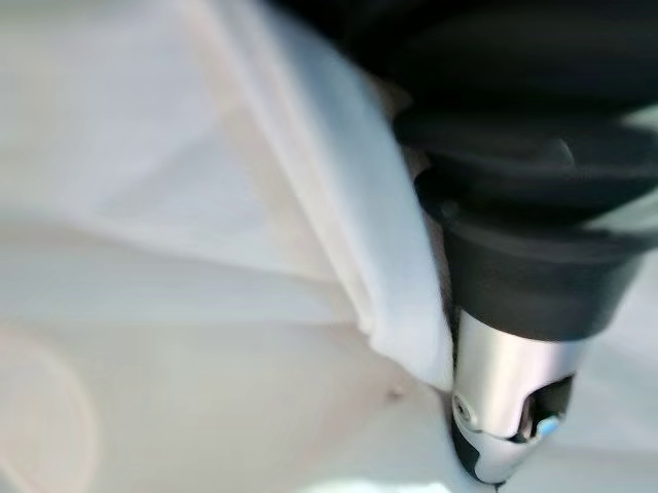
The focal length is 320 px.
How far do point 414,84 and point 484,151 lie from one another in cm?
1.7

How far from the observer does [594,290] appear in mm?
52

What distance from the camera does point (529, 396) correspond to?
6.7cm

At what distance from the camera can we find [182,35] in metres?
0.08

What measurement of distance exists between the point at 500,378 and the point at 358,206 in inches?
1.83

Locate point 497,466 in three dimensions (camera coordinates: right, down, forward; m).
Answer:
(0.041, 0.051, 0.081)

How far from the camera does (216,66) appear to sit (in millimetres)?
79

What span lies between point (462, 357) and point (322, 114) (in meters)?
0.06

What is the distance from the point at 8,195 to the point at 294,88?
9.7 centimetres

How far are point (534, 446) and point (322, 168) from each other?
0.262 feet

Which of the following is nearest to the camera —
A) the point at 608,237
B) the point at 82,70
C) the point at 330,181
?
the point at 608,237

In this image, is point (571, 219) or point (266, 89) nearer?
point (571, 219)

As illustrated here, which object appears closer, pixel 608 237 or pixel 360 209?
pixel 608 237

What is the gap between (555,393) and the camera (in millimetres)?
68

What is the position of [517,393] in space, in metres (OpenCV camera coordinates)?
(0.038, 0.027, 0.067)

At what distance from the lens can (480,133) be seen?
0.156 ft

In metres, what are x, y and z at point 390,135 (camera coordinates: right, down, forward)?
(0.011, -0.027, 0.065)

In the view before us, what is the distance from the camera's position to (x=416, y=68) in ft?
0.17

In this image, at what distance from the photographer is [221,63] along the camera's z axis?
0.08 metres

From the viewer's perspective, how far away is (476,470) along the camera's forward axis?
0.278 ft

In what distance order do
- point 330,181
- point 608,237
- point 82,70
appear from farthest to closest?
point 82,70 > point 330,181 > point 608,237

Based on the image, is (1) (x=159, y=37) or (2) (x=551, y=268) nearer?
(2) (x=551, y=268)

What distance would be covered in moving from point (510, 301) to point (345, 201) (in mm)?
37
